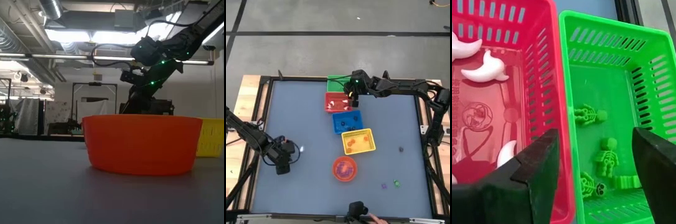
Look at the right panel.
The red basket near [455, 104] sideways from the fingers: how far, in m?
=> 0.096 to the left
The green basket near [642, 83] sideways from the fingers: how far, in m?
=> 0.061 to the right
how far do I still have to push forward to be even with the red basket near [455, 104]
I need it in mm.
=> 59
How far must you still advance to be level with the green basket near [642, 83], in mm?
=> 123
